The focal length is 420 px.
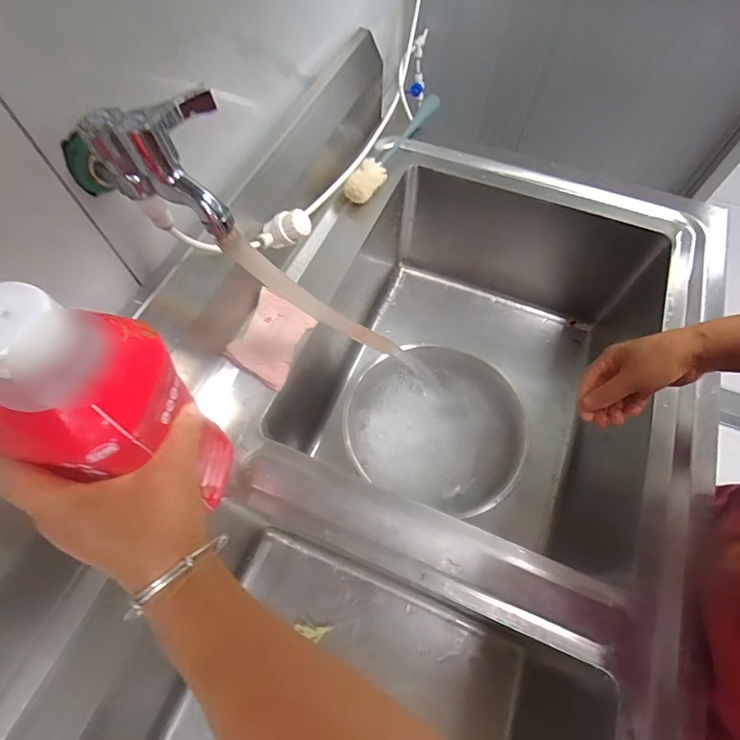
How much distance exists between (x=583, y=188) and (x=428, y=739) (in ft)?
2.342

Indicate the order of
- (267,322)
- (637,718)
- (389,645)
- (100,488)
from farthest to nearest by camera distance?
1. (389,645)
2. (267,322)
3. (637,718)
4. (100,488)

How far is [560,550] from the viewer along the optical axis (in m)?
0.578

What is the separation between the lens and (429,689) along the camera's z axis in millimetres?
567

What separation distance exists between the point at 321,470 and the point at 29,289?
317 mm

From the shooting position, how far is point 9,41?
33.6 centimetres

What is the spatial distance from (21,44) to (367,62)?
469 millimetres

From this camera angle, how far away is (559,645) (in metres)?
0.378

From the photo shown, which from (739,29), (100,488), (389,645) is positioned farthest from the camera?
(739,29)

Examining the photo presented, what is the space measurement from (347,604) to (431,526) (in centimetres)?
27.4

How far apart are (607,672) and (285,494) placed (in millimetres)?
334

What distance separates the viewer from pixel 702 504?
43.5cm

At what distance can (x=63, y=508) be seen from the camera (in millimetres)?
224

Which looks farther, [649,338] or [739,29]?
[739,29]

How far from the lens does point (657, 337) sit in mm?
412

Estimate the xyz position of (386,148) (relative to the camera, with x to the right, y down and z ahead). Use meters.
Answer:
(0.027, -0.379, 0.717)

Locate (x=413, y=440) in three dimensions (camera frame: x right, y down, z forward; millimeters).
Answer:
(70, 113, 672)

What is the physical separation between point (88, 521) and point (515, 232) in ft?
2.440

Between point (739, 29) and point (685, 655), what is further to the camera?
point (739, 29)

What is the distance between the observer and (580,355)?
2.660ft

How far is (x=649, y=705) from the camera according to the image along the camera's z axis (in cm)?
35.3

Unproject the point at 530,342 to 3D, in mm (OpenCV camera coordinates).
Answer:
(318, -54, 830)
